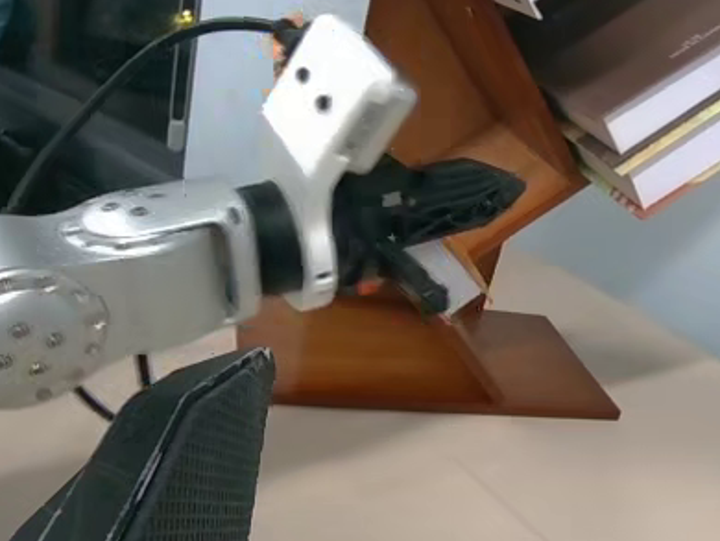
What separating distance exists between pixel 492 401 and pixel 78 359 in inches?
12.88

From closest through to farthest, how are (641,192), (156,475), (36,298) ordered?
1. (156,475)
2. (36,298)
3. (641,192)

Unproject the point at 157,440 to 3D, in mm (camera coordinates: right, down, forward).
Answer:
(-20, 17, 74)

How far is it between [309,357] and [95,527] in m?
0.457

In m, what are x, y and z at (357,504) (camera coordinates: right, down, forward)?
(-0.001, 0.131, 0.408)

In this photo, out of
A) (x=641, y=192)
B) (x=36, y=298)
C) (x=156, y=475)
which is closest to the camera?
(x=156, y=475)

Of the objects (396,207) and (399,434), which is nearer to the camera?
(396,207)

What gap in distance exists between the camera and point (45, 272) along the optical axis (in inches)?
9.77

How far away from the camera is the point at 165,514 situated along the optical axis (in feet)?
0.228

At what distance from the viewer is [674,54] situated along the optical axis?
395mm

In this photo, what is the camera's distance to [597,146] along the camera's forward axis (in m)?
0.425

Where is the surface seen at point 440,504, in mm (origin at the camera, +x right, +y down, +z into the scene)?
(47, 138, 422)

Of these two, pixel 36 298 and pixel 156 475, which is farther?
pixel 36 298

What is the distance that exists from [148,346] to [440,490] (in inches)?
8.81

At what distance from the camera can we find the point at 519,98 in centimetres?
48.3

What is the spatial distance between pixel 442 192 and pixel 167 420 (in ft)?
0.860

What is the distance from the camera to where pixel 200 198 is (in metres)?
0.291

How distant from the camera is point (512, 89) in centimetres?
48.6

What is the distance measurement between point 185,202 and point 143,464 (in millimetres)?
227

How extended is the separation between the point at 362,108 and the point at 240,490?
19.5cm

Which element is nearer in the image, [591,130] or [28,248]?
[28,248]

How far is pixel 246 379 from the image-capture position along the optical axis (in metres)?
0.095

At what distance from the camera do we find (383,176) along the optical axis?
30.9cm
